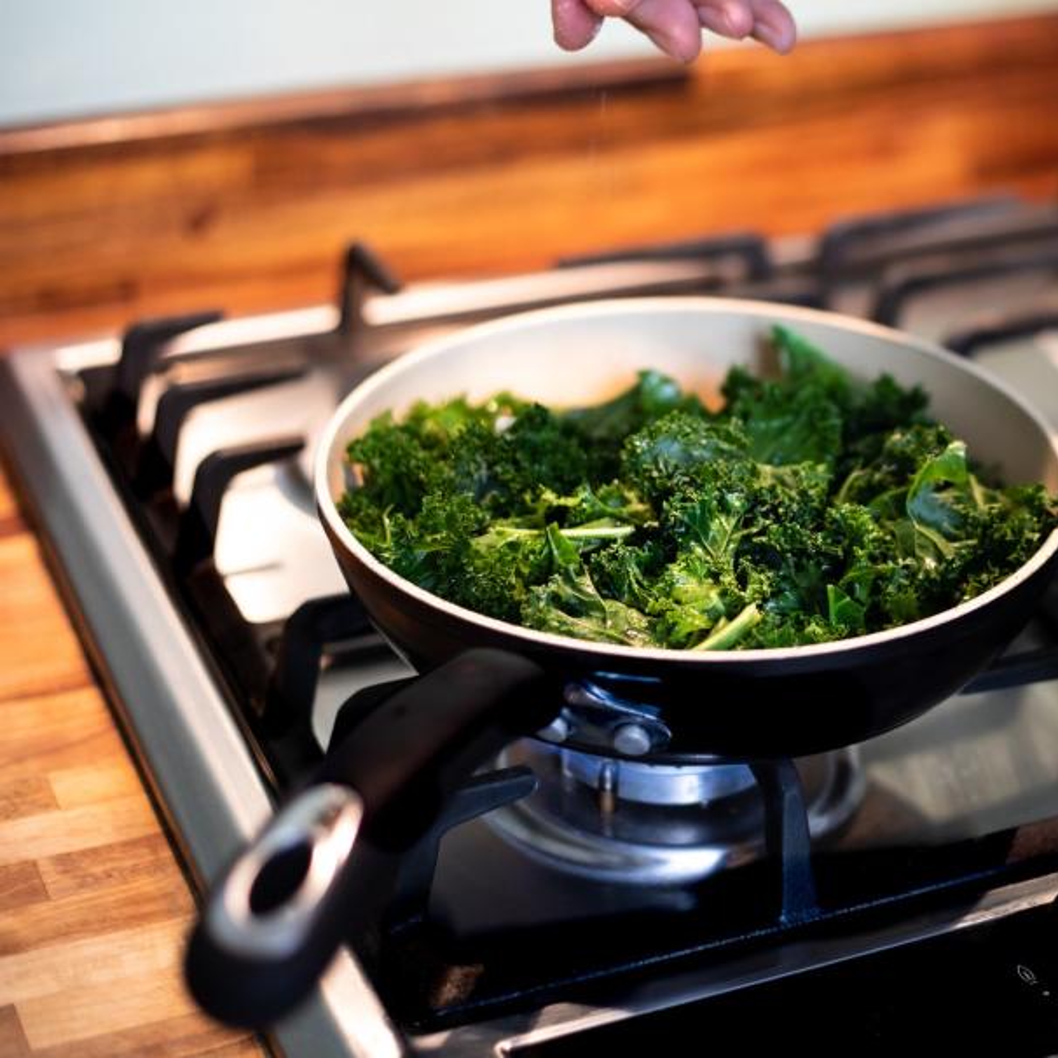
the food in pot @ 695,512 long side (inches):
9
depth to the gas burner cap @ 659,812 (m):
0.89
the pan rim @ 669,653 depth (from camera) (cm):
80
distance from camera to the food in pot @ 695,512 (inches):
34
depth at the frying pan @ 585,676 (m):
0.80
